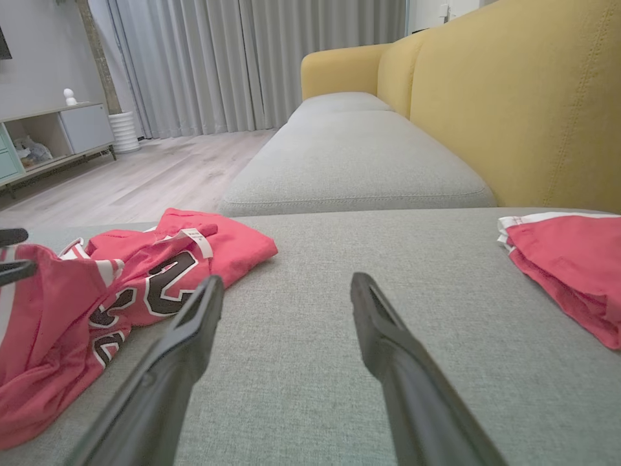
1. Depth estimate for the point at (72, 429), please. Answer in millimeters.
That's 167 mm.
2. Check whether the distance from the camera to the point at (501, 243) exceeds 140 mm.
Yes
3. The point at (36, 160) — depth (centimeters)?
215 cm or so.
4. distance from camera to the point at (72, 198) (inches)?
74 in or so.
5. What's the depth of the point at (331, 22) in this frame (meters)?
I'd estimate 3.16 m.
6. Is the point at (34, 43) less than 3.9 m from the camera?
Yes
